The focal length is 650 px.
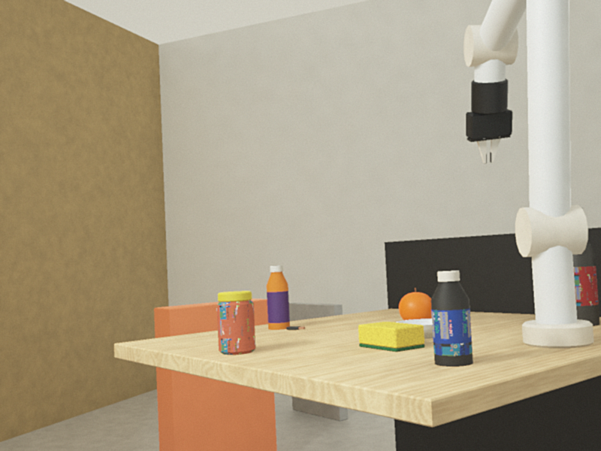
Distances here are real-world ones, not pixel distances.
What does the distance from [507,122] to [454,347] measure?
2.121ft

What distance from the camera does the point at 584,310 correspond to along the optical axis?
125.9cm

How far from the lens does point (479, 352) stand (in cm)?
100.1

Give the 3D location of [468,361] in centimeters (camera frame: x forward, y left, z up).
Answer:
(89.7, -23.1, -18.8)

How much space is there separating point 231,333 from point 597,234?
83.4 centimetres

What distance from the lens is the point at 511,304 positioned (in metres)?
1.571

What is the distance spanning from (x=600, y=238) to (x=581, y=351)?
514 mm

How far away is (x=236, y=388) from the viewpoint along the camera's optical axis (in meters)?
2.597

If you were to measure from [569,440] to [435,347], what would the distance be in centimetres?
75.2

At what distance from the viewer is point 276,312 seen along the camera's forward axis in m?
1.467

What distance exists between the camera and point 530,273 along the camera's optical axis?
1533 mm

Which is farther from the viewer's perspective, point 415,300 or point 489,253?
point 489,253

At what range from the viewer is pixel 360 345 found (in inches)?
44.36

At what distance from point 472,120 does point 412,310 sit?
417 millimetres

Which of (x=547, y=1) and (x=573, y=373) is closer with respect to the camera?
(x=573, y=373)

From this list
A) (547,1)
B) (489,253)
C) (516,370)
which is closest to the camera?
(516,370)

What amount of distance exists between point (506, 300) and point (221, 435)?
1407mm

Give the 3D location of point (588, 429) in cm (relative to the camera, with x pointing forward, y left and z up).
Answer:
(142.5, -63.0, -44.6)

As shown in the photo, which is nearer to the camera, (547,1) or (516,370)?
(516,370)

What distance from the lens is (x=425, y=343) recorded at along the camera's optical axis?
1.128 meters

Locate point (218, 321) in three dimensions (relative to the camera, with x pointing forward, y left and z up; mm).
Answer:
(1118, 140, -164)

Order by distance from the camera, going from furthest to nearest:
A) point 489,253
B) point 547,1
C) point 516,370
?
point 489,253 → point 547,1 → point 516,370

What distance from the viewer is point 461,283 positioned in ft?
5.531
